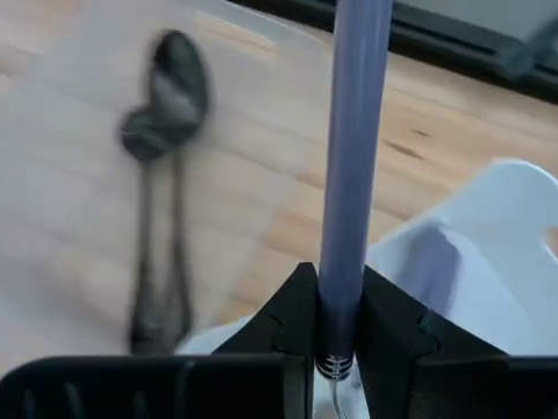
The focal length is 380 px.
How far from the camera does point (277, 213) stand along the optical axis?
0.838 feet

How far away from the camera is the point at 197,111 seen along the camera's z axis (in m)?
0.254

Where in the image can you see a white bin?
(515, 268)

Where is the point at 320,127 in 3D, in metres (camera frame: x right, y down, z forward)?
(0.031, -0.061, 0.278)

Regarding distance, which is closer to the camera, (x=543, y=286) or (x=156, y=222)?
(x=543, y=286)

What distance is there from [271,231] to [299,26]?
0.179 m

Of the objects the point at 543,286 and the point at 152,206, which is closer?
the point at 543,286

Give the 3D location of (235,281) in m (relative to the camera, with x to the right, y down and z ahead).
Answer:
(-0.027, 0.045, 0.240)

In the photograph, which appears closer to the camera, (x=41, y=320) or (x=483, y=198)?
(x=483, y=198)

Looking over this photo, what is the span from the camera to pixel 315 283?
0.088 m

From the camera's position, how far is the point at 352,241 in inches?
3.01

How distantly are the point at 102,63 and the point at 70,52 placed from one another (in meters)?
0.029

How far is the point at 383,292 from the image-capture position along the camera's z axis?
0.271 feet

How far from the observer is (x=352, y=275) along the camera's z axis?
0.078 metres

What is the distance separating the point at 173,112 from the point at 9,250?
13.8 centimetres

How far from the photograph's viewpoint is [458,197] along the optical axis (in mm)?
183

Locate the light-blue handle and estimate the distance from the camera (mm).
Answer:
(342,233), 76 mm

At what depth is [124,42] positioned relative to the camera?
311 mm

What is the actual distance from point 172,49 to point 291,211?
12.8 cm
